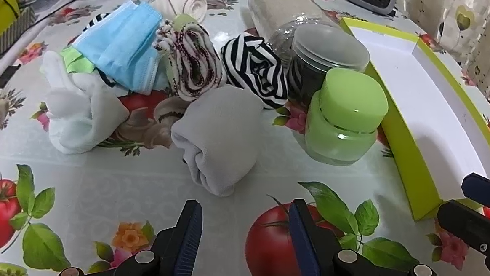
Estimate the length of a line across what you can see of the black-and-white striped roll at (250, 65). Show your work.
Real size ≈ 7.4 cm
Edges: (230, 40), (282, 105)
Size in pixels = √((282 - 230)² + (105 - 40)²) = 83 px
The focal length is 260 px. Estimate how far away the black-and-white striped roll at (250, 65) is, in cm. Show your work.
Distance from the camera = focal length · real size / size in pixels = 260 · 7.4 / 83 = 23.2 cm
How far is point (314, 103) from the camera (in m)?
0.184
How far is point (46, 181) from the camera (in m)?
0.163
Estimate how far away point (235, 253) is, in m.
0.149
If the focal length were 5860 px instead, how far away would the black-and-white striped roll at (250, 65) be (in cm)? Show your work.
Distance from the camera = focal length · real size / size in pixels = 5860 · 7.4 / 83 = 522.5 cm
